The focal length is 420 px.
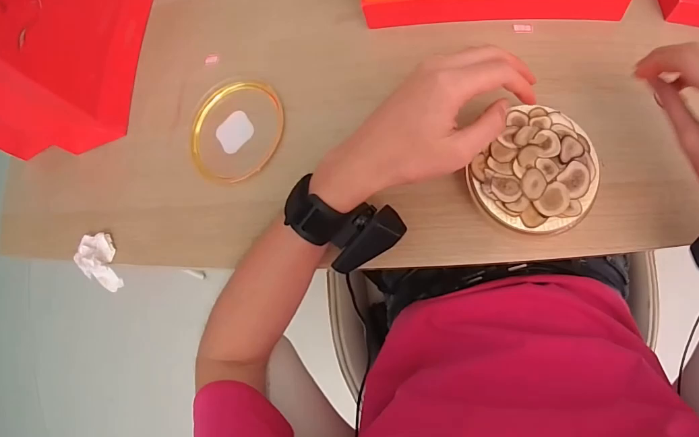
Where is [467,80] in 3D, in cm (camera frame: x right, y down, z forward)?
(7.8, -9.5, 26.4)

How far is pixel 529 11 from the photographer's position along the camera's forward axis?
36.2cm

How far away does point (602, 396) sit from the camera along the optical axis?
0.884ft

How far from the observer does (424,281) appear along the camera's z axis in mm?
515

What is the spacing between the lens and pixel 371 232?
1.083ft

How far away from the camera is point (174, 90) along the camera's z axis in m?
0.488

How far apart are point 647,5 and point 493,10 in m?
0.214

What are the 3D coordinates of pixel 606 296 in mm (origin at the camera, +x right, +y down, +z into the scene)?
(280, 93, 391)

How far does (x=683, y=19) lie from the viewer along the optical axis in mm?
315

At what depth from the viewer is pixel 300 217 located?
12.38 inches

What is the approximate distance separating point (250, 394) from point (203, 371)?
0.193 feet

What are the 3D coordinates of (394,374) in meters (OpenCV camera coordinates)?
(0.039, 0.156, 0.394)

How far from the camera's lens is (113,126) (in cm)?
46.3

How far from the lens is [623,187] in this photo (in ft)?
1.105
